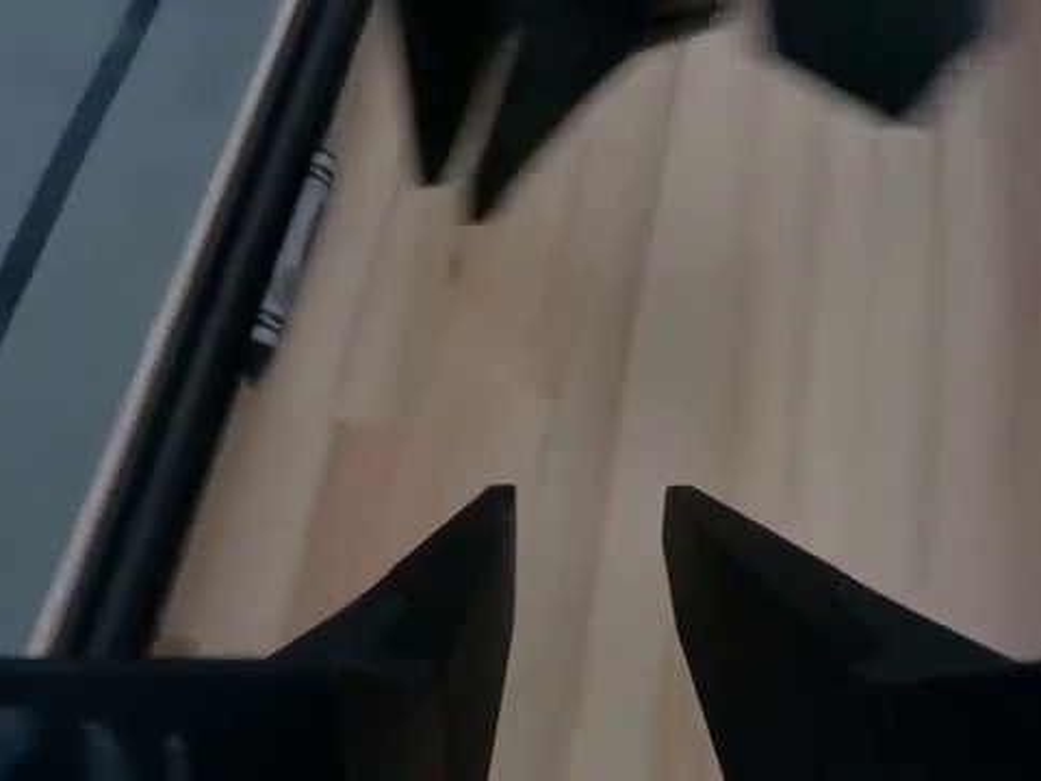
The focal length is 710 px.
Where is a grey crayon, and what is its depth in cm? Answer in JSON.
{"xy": [278, 302], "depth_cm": 24.1}
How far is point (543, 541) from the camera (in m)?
0.212
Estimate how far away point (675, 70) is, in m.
0.260
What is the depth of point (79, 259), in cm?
25.9
